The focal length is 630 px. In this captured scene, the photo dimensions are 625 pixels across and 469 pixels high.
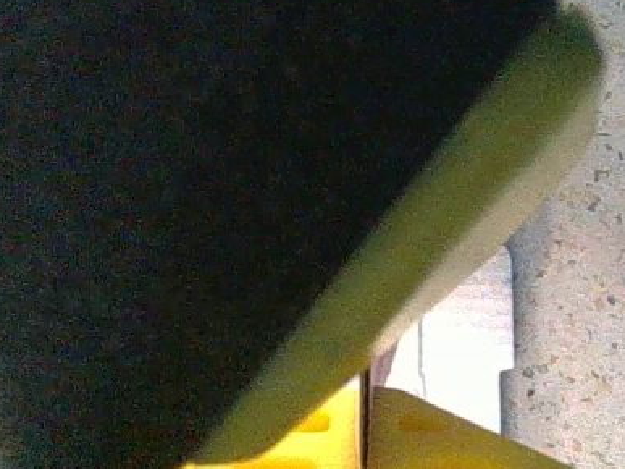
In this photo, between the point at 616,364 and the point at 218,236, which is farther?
the point at 616,364

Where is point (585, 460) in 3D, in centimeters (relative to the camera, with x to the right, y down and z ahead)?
(7.8, 6.4, 17.9)

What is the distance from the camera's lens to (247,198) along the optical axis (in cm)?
2.9

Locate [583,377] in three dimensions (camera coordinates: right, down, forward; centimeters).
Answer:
(7.8, 4.1, 17.9)

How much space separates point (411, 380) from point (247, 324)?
16.4cm

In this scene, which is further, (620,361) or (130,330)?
(620,361)

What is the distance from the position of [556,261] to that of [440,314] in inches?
1.46

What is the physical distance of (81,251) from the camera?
2.9cm

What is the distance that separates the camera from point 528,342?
18.2 cm

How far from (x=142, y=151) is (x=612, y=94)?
178 mm

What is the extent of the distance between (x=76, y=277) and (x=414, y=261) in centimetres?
1.7

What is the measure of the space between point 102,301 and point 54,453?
1.2 centimetres

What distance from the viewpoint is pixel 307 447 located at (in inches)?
2.95

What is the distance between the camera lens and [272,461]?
73 mm

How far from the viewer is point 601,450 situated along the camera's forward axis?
0.178 m

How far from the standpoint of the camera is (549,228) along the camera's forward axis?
180 millimetres

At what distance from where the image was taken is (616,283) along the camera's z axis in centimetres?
17.6

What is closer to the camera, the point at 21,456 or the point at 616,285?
the point at 21,456

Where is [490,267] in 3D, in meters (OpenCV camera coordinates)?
(0.052, 0.010, 0.183)

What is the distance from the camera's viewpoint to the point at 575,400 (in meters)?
0.179
